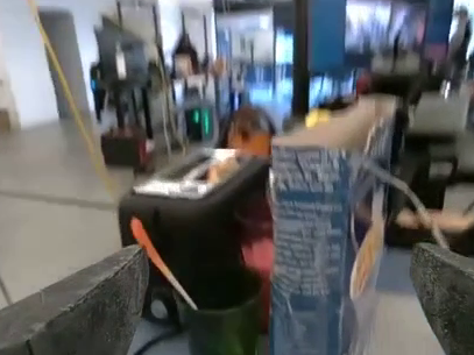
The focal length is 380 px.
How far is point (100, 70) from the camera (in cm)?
395.7
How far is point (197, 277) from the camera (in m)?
0.398
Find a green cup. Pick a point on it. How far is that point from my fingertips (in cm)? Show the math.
Where the fingertips would meet: pixel (282, 266), depth ≈ 11.0 cm
Green cup: pixel (220, 335), depth ≈ 34.3 cm
Ahead = object depth - fingertip depth = 34.3 - 11.0 = 23.3 cm
Right of the fingertips ≈ -3.5 cm
Down from the fingertips ≈ 10.4 cm
Distance = √(ahead² + right² + down²) = √(23.3² + (-3.5)² + 10.4²) = 25.8 cm
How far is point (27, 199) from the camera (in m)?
3.345
